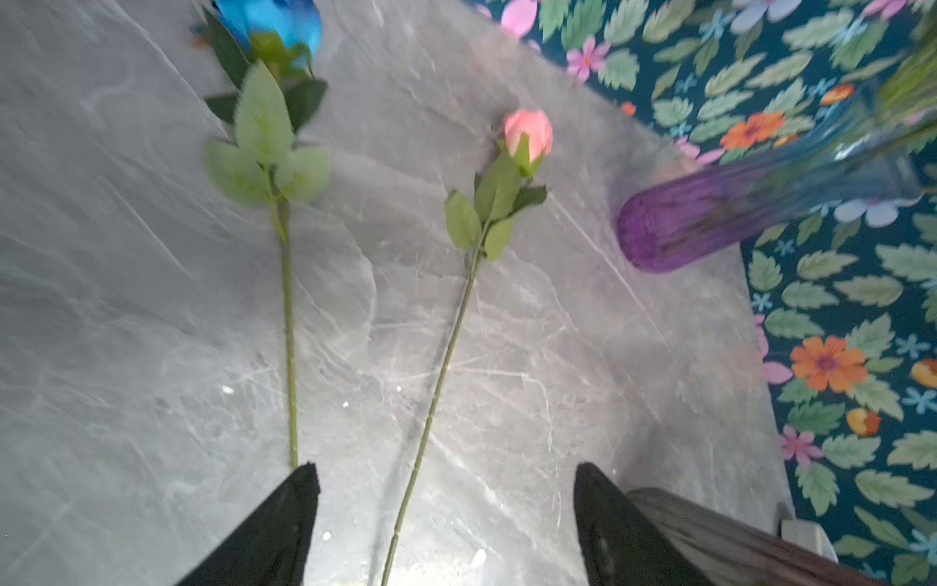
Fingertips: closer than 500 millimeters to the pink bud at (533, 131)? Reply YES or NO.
YES
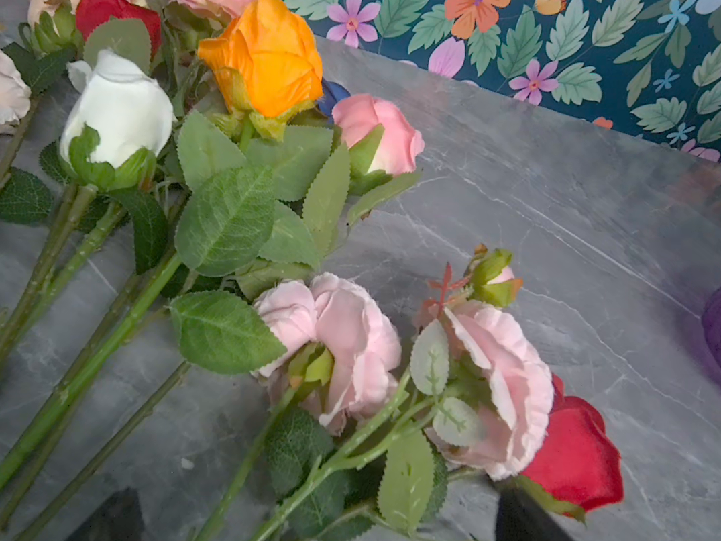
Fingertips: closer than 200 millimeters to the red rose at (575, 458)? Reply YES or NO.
YES
